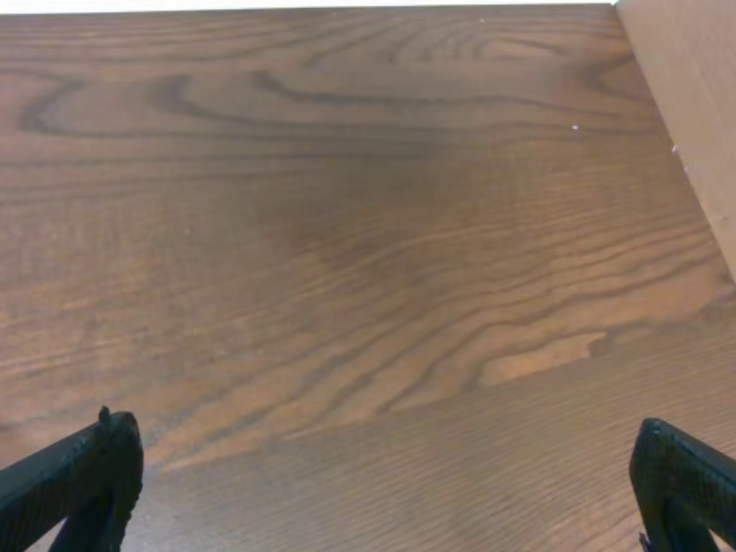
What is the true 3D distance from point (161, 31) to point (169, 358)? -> Approx. 0.264 m.
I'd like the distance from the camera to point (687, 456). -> Approx. 0.077 m.
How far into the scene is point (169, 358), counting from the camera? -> Approx. 0.332 m.
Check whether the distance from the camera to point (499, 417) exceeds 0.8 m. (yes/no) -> No.
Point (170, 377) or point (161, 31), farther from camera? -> Point (161, 31).
